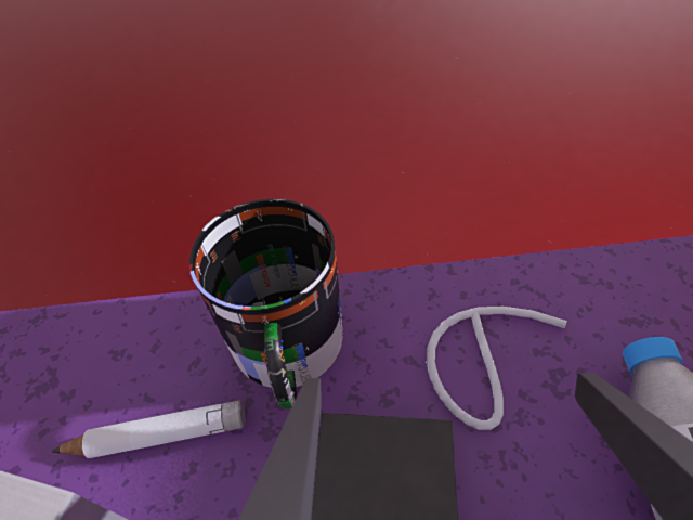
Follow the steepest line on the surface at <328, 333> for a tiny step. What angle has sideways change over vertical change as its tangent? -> Roughly 1 degree.
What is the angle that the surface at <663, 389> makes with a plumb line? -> Roughly 45 degrees.
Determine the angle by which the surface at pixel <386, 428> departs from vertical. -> Roughly 90 degrees.
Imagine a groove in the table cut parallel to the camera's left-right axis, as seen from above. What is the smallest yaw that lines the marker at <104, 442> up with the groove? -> Roughly 10 degrees.
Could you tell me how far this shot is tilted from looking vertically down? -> Roughly 39 degrees.
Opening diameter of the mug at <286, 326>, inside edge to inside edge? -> Roughly 83 mm.
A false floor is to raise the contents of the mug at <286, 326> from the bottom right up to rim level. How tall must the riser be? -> Roughly 99 mm.
